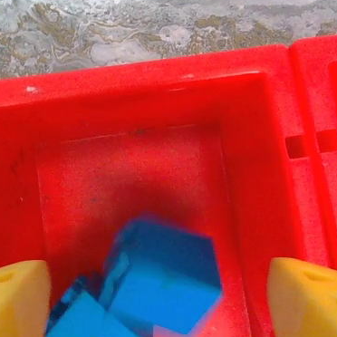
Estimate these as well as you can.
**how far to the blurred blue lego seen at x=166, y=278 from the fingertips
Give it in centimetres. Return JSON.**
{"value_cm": 4.1}

